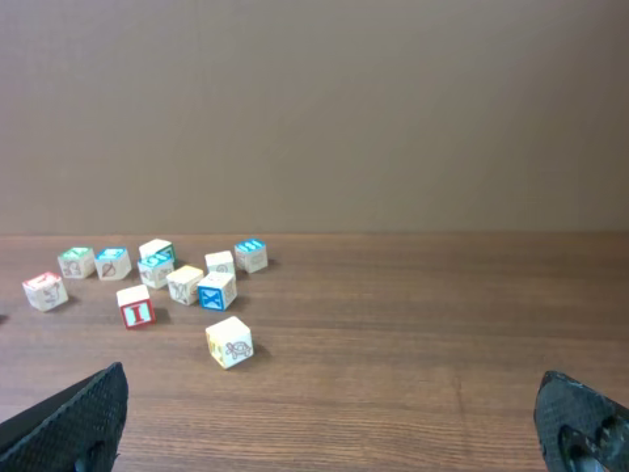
Question: How far does the camera sit from the spot at pixel (153, 28)?
(a) 286 mm (b) 551 mm (c) 148 mm
Answer: (b) 551 mm

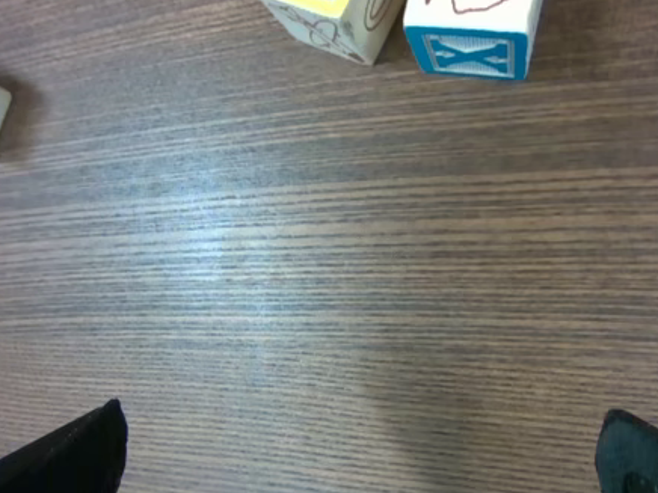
Question: How far does the camera sit from the spot at pixel (403, 11)?
(a) 29 mm (b) 50 mm (c) 149 mm (d) 86 mm
Answer: (c) 149 mm

